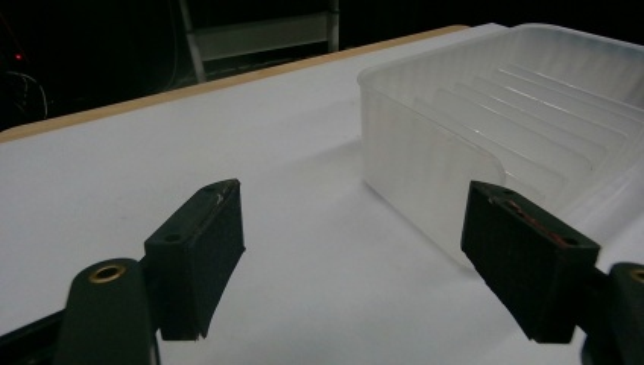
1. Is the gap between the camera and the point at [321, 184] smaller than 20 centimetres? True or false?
false
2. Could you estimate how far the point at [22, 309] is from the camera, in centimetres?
19.9 centimetres
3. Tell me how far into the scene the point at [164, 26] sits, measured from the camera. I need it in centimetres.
152.0 centimetres
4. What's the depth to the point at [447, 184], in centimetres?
19.3 centimetres
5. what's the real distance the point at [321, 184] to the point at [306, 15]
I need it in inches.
65.3 inches
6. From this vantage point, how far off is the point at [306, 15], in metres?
1.696 metres
